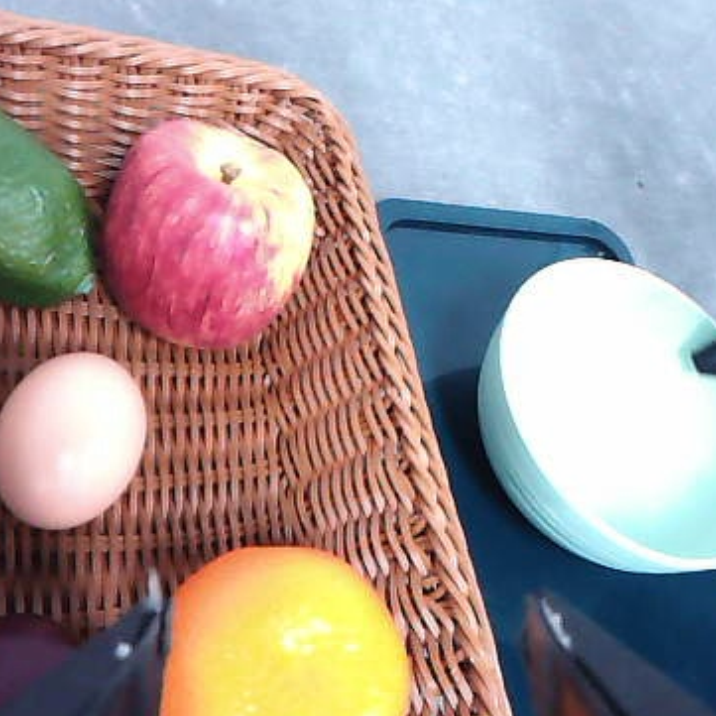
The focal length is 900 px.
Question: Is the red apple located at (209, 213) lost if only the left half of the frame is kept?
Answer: no

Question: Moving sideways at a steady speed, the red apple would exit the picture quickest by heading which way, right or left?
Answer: left

